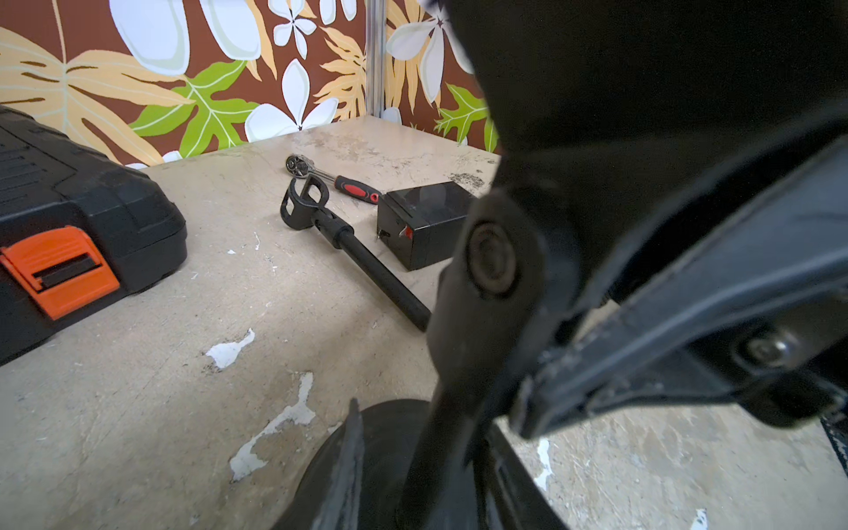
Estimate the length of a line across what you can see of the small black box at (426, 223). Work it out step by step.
True size ≈ 7.9 cm
Edge pixels: (420, 186), (434, 263)
Size in the image = sqrt((434 - 420)^2 + (263 - 186)^2) = 78 px
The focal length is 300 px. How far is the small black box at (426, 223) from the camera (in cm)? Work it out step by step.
Depth = focal length * true size / size in the image = 300 * 7.9 / 78 = 30.4 cm
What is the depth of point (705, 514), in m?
0.17
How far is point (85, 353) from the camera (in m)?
0.19
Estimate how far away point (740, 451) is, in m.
0.20
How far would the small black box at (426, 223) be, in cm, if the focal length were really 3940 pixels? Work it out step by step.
Depth = focal length * true size / size in the image = 3940 * 7.9 / 78 = 399.1 cm
